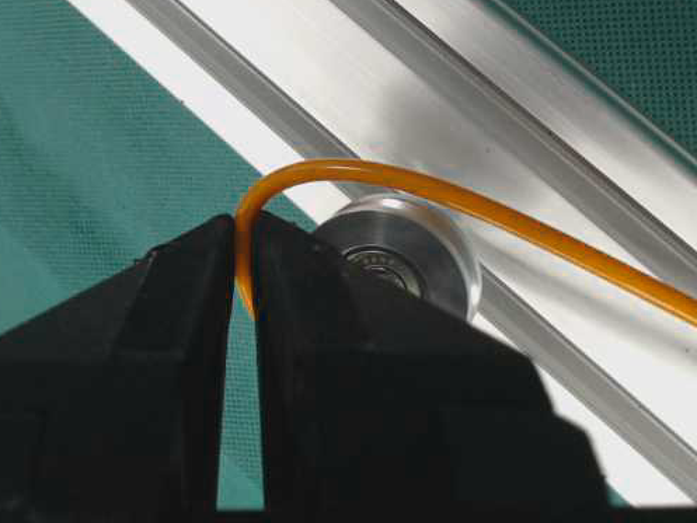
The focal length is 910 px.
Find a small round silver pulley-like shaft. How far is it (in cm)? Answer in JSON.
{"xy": [401, 250], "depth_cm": 15.4}
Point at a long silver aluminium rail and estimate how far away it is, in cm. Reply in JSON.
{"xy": [262, 46], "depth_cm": 19.8}
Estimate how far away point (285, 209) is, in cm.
23.0
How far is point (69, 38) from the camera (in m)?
0.249
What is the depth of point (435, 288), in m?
0.153
